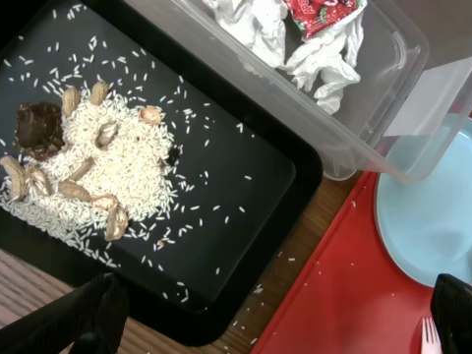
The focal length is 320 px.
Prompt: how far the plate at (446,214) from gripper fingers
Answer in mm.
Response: 321

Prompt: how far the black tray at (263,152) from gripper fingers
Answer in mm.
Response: 211

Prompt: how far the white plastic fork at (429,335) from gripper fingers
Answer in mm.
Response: 330

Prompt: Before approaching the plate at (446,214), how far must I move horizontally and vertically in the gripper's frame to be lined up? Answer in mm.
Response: right: 187, then down: 121

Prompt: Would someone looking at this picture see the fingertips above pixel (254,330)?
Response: yes

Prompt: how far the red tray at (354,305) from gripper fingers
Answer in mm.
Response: 262

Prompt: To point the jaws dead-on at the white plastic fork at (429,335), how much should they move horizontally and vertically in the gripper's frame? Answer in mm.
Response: right: 164, then down: 235

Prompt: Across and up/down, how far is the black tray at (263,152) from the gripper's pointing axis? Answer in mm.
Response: left: 15, then down: 38

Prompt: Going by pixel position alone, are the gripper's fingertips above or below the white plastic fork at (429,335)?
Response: above

